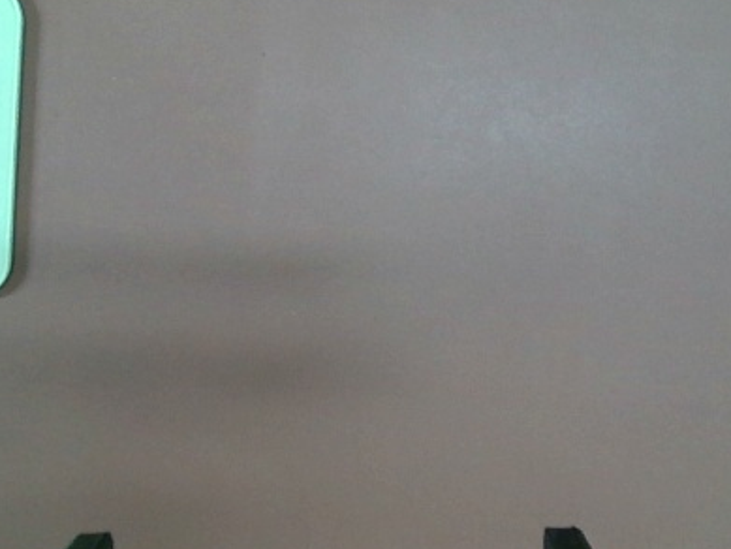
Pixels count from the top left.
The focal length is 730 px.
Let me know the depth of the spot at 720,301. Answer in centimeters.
61.6
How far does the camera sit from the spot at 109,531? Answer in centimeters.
65.4
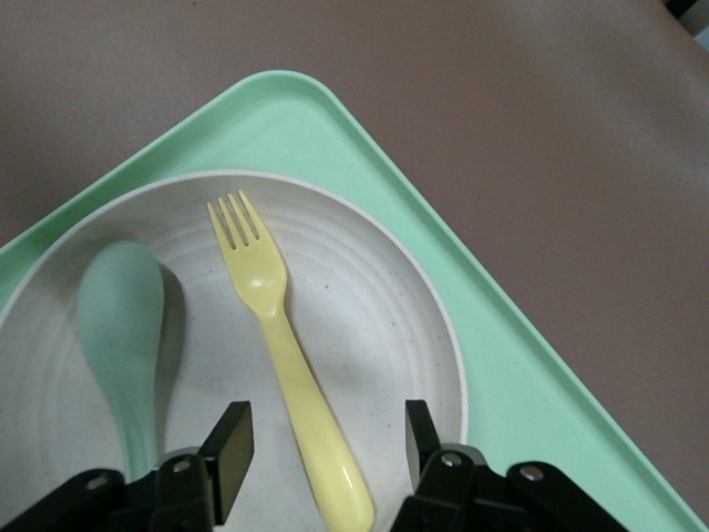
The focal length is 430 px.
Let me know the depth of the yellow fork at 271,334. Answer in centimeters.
19.7
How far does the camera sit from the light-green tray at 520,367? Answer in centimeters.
20.7
